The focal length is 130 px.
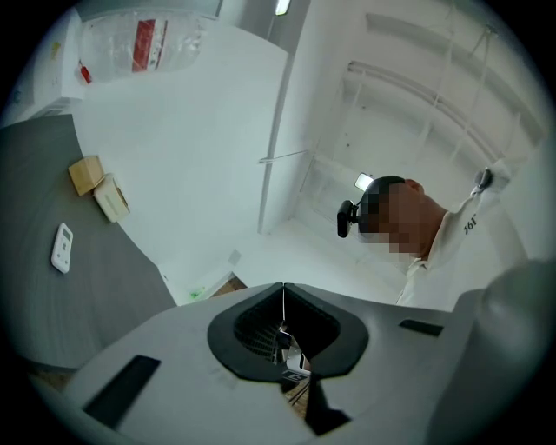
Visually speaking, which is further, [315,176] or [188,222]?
[315,176]

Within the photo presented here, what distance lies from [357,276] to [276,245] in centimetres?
162.1

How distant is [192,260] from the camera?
1.189m

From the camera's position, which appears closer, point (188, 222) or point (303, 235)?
point (188, 222)

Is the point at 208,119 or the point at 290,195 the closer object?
the point at 208,119

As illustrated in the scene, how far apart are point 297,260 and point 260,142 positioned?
1803 millimetres

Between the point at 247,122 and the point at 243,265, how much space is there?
1.781m

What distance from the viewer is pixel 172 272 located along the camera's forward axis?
1.017 m

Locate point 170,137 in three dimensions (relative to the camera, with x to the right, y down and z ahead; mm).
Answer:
(-613, -460, 526)

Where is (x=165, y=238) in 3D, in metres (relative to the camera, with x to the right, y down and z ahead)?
(-0.900, 0.140, 0.822)

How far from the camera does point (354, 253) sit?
7.502 feet

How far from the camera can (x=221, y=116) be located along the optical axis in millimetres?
684

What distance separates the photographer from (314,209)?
2.482m

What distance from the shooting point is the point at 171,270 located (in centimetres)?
100.0

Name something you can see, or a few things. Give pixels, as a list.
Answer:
- remote control (61, 249)

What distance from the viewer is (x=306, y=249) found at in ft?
7.632

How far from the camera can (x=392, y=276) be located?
1954mm

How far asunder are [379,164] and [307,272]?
81.04 inches
